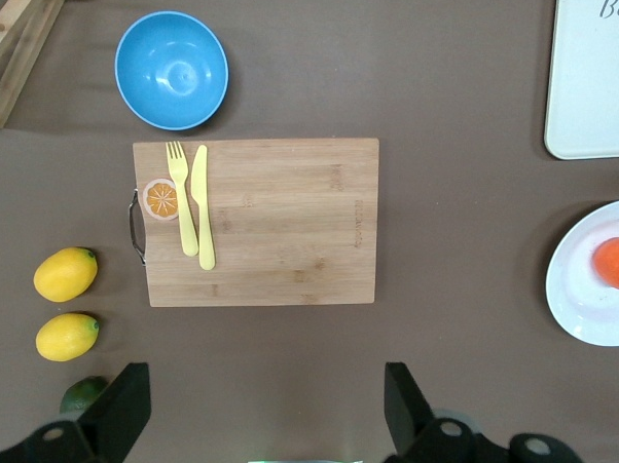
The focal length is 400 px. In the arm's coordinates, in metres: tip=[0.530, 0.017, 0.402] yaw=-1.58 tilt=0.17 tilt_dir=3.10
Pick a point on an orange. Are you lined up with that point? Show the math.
Orange: pixel (158, 200)
Where the gripper would land: (286, 193)
Offset right in the picture ≈ -0.174 m
Offset up in the picture ≈ -0.007 m
Picture right, in the arm's axes = (cos(yaw), sin(yaw)) = (cos(-1.58), sin(-1.58)) = (-0.009, -1.000)
Picture up, in the arm's axes = (-sin(yaw), cos(yaw)) = (1.000, -0.009)
Move = offset right × picture right + offset up × picture up = -0.174 × (-0.009, -1.000) + (-0.007) × (1.000, -0.009) = (-0.005, 0.174) m
New position = tip + move = (0.530, 0.017) + (-0.005, 0.174) = (0.525, 0.191) m
Length of the move = √((-0.005)² + 0.174²) = 0.174 m
Lined up (within 0.02 m)? 0.174 ≥ 0.02, so no
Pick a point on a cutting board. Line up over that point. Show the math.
Cutting board: pixel (293, 201)
Where the gripper would land: (286, 193)
Offset right in the picture ≈ 0.009 m
Offset up in the picture ≈ -0.012 m
Picture right, in the arm's axes = (cos(yaw), sin(yaw)) = (cos(-1.58), sin(-1.58)) = (-0.009, -1.000)
Picture up, in the arm's axes = (-sin(yaw), cos(yaw)) = (1.000, -0.009)
Move = offset right × picture right + offset up × picture up = 0.009 × (-0.009, -1.000) + (-0.012) × (1.000, -0.009) = (-0.012, -0.009) m
New position = tip + move = (0.530, 0.017) + (-0.012, -0.009) = (0.518, 0.008) m
Length of the move = √((-0.012)² + (-0.009)²) = 0.015 m
Lined up before the move (within 0.02 m)? 0.015 < 0.02, so yes
